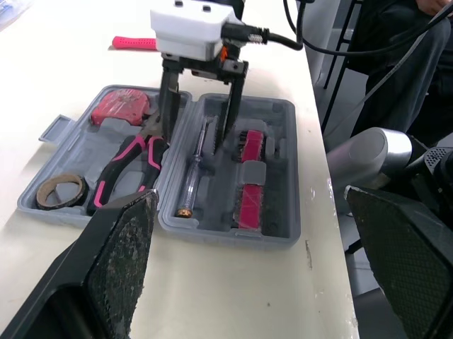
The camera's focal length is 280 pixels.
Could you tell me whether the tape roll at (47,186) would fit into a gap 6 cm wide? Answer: Yes
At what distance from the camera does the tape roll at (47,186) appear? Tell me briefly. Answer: It's about 24.8 cm away.
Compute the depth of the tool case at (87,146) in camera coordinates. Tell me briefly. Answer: Maybe 28.9 cm.
